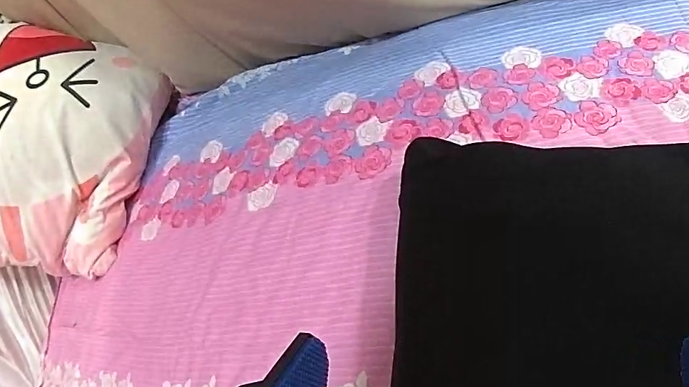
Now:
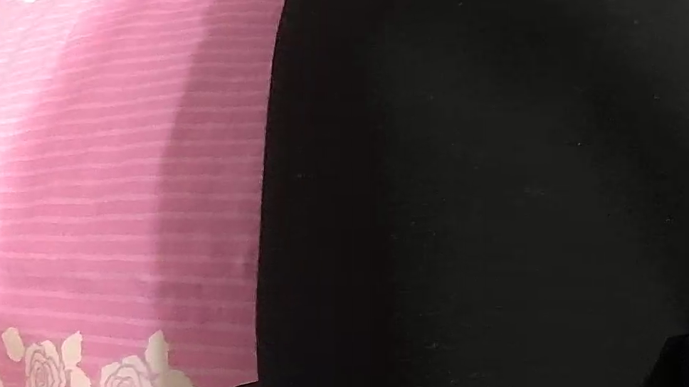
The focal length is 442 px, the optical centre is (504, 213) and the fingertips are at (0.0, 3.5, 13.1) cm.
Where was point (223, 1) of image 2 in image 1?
[378, 209]
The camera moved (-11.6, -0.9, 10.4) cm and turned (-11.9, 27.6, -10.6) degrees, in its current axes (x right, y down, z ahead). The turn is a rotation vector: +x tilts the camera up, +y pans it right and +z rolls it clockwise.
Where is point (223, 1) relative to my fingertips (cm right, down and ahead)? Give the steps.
Same point in image 1: (378, 209)
Lens distortion: too large to triangulate
Estimated depth ≈ 13.4 cm
Right of the camera ≈ -11.2 cm
Down from the camera ≈ -8.5 cm
From the fingertips = (right, down, depth) - fingertips = (-11.2, -8.5, 13.4) - (0.0, 3.5, 13.1) = (-11.2, -12.0, 0.3) cm
Between the fingers? no
